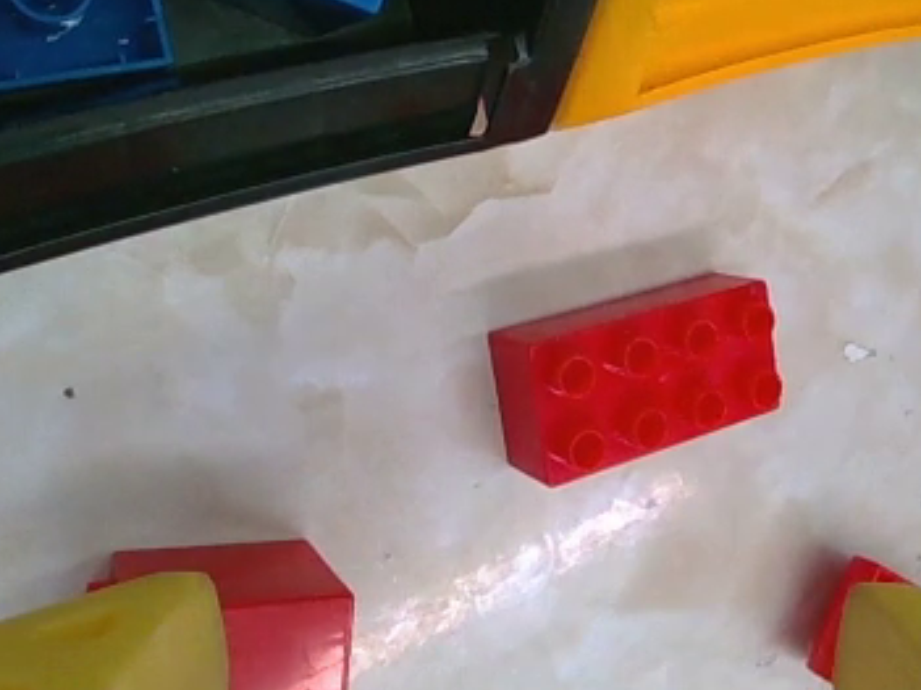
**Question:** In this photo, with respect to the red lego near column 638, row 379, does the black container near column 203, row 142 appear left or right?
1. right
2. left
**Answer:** 2

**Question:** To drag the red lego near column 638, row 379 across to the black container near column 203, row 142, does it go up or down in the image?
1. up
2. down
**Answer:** 1

